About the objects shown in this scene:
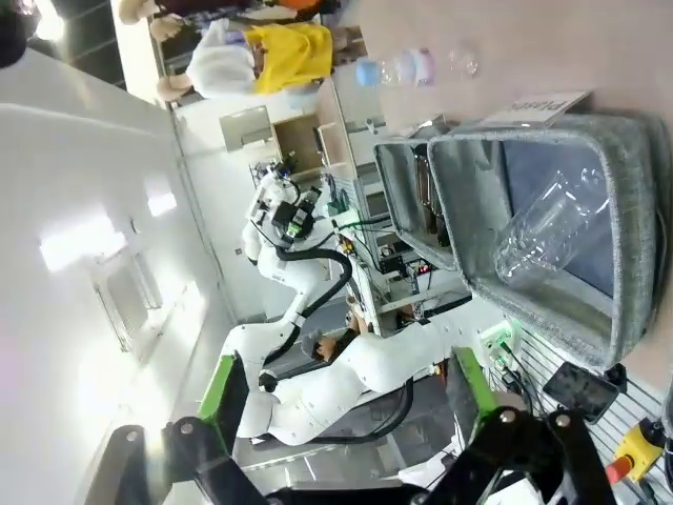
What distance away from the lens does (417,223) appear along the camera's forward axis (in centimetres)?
82.2

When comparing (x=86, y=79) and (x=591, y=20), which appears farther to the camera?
(x=86, y=79)

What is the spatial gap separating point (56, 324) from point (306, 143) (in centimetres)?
196.4

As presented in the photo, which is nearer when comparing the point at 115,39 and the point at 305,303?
the point at 305,303

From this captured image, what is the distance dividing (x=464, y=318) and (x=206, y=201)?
462.5 centimetres

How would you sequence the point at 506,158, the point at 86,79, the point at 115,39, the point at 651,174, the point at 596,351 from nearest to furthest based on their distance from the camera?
the point at 651,174, the point at 596,351, the point at 506,158, the point at 86,79, the point at 115,39

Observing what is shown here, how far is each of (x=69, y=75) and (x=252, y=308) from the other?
11.879ft

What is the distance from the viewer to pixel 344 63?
7.207 feet

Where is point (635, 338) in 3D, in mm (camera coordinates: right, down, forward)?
(265, 70, 261)

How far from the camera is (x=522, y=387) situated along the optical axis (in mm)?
808

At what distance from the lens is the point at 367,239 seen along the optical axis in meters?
2.041

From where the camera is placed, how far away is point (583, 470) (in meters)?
0.068

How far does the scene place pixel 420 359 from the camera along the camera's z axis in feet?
2.752

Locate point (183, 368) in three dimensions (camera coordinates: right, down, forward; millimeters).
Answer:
(-1332, 943, 3036)

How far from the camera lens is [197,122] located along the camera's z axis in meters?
4.850

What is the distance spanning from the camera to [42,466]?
1.210 meters

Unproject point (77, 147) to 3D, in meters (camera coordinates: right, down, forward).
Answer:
(-1.954, -0.841, 2.317)

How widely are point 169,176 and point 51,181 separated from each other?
7.323 ft

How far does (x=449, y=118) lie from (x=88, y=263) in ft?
8.084

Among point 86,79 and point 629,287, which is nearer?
point 629,287

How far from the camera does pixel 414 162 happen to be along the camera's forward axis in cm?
76.4

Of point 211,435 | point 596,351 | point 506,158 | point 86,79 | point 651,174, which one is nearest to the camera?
point 211,435

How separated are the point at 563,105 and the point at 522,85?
0.108 meters
